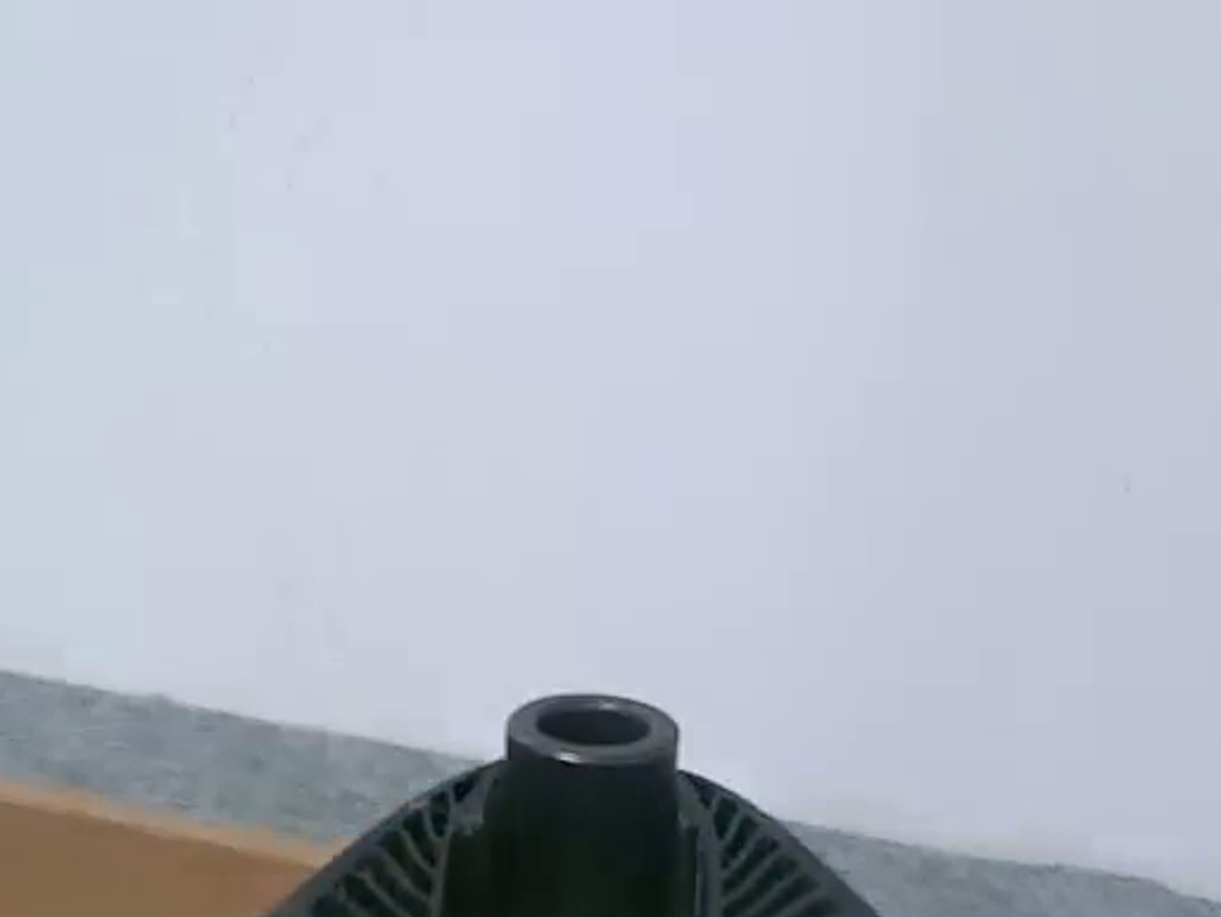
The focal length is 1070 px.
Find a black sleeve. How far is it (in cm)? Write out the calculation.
Location: (583, 858)
Edge pixels: (486, 877), (679, 873)
Size in the image = √((679 − 486)² + (877 − 873)²) = 193 px
Real size ≈ 2.1 cm
Depth = focal length × real size / size in the image = 1070 × 2.1 / 193 = 11.6 cm
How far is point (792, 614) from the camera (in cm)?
32.4
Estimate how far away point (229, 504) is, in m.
0.335
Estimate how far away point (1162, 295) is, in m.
0.295
